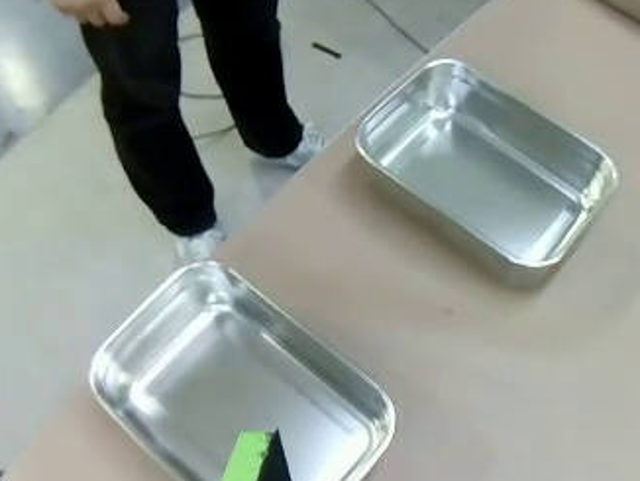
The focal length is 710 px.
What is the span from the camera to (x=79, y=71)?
1.92 meters

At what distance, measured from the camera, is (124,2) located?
950 mm

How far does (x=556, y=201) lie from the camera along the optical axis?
0.56m

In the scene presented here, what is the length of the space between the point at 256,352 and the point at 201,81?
4.809ft

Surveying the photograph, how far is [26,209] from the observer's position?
5.632ft

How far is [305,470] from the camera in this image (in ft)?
1.54

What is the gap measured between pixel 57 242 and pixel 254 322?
1.30m

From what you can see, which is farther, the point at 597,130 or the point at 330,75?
the point at 330,75

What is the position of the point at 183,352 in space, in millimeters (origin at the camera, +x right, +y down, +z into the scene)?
(-101, 81, 514)

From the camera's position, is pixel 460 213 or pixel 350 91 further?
pixel 350 91

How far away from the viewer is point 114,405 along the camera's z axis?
0.47m

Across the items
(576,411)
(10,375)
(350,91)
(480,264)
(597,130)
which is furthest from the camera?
(350,91)

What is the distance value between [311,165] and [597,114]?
0.861 feet

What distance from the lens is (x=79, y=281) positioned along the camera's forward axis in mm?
1608

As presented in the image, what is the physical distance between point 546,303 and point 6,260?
4.840 ft

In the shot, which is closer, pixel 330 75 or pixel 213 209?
pixel 213 209

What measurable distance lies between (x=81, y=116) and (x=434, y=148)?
1479 mm

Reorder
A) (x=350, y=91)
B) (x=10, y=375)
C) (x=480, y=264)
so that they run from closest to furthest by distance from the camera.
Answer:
(x=480, y=264)
(x=10, y=375)
(x=350, y=91)

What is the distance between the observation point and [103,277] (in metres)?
1.61

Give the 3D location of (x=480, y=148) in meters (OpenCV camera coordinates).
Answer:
(0.134, -0.079, 0.588)

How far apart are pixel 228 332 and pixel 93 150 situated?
140.1 centimetres

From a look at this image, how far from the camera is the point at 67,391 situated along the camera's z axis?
148.2 centimetres

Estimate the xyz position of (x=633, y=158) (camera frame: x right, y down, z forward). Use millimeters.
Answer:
(272, -74, 579)
